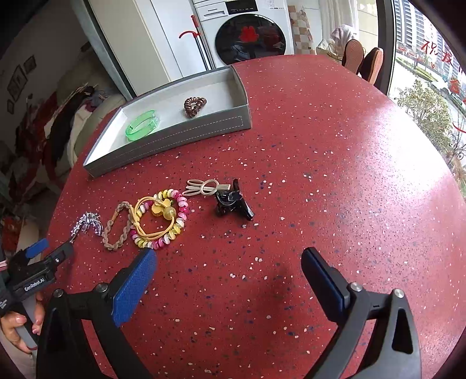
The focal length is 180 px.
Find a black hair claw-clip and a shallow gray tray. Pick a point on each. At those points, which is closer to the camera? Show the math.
Black hair claw-clip: pixel (230, 200), depth ≈ 15.0 cm
Shallow gray tray: pixel (225, 112), depth ≈ 19.6 cm
Comparison: 15.0 < 19.6
Closer: black hair claw-clip
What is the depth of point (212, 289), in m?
0.131
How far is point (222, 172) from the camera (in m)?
0.192
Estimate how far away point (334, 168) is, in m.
0.161
